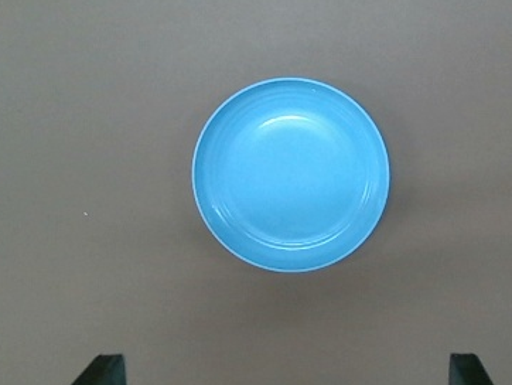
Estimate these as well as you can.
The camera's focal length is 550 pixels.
Operator: Any idea how wide the blue plate near x=289, y=174 is in metres?
Robot: 0.195 metres.
Operator: How far off is the blue plate near x=289, y=174 from whoever took this picture in metres?
Robot: 0.566 metres.
